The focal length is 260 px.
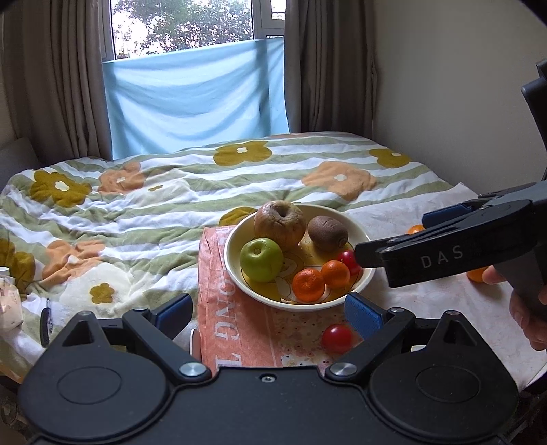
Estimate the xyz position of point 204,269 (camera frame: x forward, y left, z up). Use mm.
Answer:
(337, 86, -43)

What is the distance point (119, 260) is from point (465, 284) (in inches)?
31.93

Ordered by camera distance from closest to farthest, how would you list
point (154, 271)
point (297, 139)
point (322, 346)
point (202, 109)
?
1. point (322, 346)
2. point (154, 271)
3. point (297, 139)
4. point (202, 109)

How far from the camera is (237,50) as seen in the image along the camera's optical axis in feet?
3.970

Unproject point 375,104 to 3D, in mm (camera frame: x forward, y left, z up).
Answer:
(1354, -681, 840)

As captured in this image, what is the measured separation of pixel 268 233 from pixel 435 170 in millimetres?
1180

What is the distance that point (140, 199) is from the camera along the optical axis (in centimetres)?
88.7

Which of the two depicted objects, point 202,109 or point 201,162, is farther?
point 202,109

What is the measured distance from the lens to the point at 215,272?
32.8cm

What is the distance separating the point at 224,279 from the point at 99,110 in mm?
1422

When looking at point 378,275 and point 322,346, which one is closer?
point 322,346

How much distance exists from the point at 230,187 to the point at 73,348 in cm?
88.3

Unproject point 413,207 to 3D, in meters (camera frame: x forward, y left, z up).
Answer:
(0.448, -0.290, 0.060)

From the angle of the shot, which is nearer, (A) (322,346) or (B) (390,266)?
(B) (390,266)

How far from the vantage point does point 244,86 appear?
4.474ft

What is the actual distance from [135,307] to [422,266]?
0.566m

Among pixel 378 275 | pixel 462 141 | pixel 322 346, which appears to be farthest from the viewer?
pixel 462 141

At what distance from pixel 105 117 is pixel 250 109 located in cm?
90.0

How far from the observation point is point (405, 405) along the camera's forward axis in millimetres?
43

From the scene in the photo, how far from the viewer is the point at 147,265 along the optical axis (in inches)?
24.81

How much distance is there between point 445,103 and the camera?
33.83 inches

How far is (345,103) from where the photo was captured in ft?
4.627

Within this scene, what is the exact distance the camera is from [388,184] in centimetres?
89.2
